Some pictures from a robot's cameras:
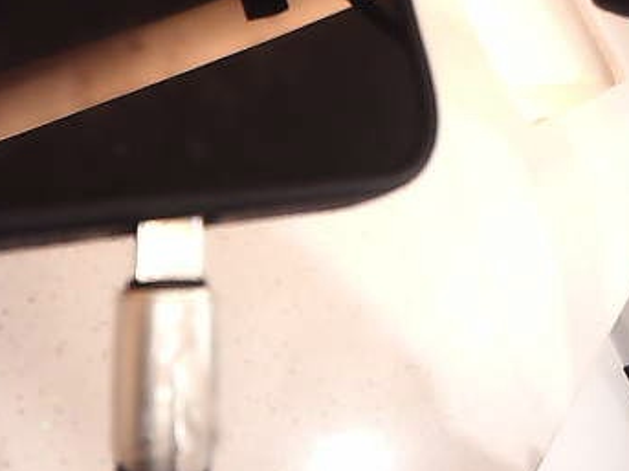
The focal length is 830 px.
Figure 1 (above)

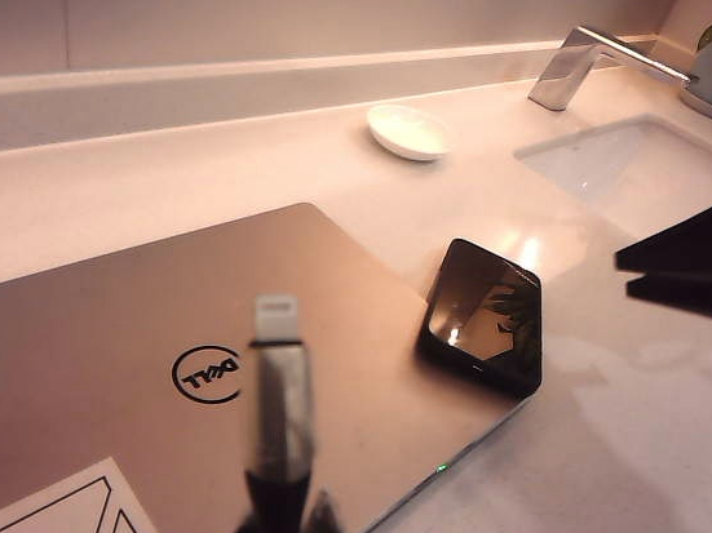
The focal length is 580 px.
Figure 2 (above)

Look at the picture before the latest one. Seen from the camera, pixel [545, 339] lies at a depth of 43.9 centimetres.
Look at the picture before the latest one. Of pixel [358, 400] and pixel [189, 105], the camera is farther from pixel [358, 400].
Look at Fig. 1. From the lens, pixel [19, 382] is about 18.4 centimetres away.
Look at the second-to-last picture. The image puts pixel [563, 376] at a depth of 43.7 centimetres.
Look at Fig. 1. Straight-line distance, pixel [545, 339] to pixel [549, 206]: 12.4 centimetres.
